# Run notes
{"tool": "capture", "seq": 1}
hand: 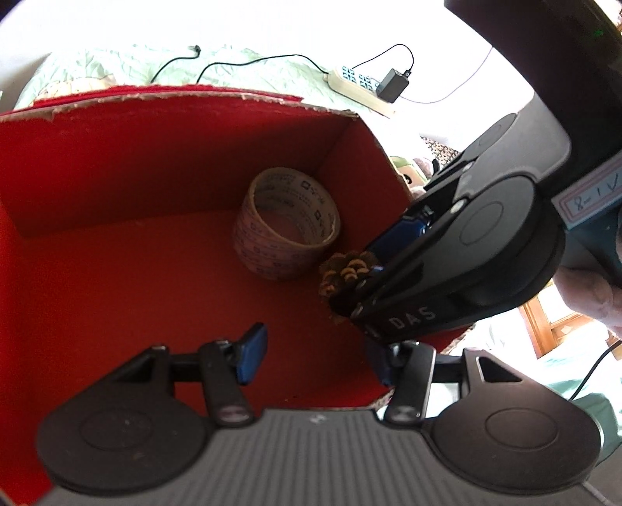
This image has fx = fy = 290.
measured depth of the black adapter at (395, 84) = 490 millimeters
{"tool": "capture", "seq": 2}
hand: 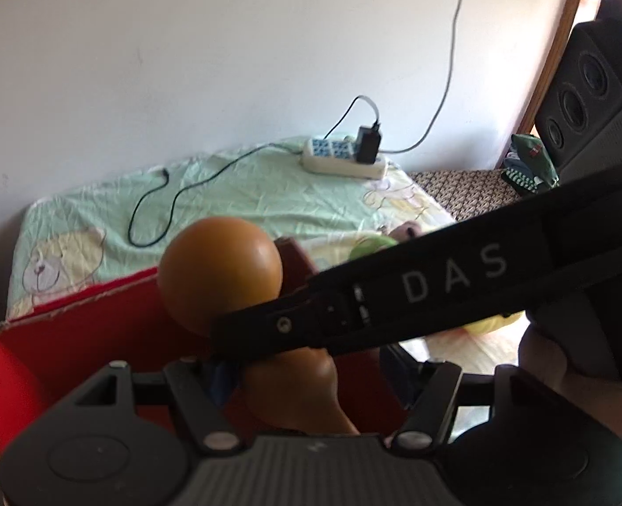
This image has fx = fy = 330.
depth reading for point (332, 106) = 717 millimeters
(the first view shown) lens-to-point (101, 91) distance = 108 millimeters
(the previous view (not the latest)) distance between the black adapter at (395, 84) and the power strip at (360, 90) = 73 millimeters
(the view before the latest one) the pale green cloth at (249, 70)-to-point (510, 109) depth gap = 615 millimeters
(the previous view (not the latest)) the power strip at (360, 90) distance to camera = 511 millimeters
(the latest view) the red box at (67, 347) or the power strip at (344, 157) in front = the red box
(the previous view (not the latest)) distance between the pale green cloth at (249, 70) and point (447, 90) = 743 millimeters
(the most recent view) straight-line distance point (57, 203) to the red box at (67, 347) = 395 millimeters
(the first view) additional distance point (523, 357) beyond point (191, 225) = 174 millimeters
